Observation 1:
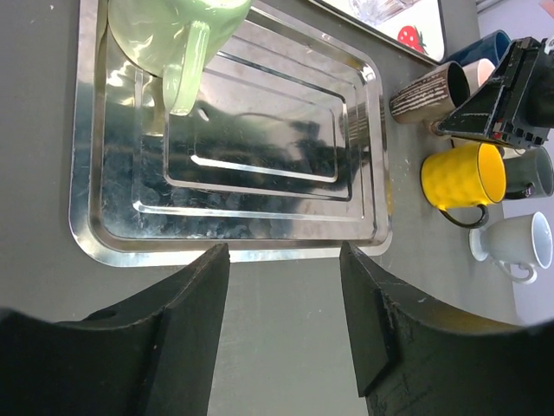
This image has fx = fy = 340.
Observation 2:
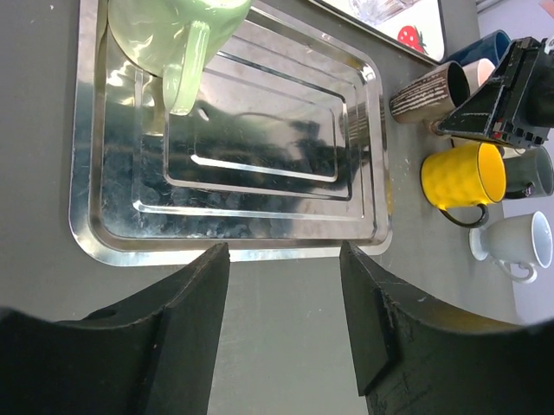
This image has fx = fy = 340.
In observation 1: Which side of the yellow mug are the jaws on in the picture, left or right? Left
